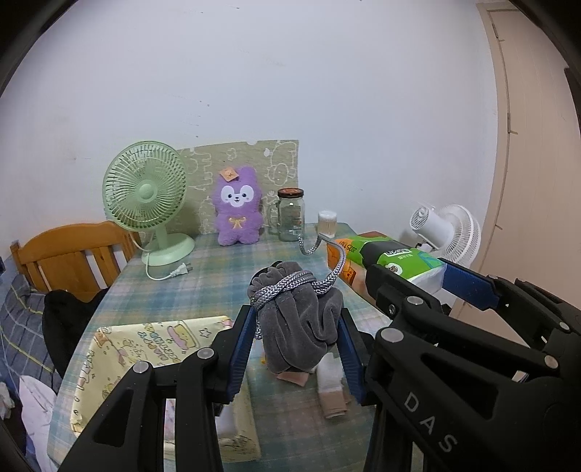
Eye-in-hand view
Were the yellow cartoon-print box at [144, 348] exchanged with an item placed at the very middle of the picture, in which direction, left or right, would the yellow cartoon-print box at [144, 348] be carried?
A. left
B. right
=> B.
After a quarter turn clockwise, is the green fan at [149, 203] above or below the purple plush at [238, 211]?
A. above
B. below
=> A.
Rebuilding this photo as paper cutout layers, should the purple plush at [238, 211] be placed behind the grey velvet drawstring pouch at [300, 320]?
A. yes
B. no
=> A.
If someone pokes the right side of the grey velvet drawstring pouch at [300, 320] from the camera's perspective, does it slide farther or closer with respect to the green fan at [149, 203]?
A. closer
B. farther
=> A.
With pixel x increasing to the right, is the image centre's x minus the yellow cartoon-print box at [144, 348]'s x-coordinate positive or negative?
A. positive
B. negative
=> A.
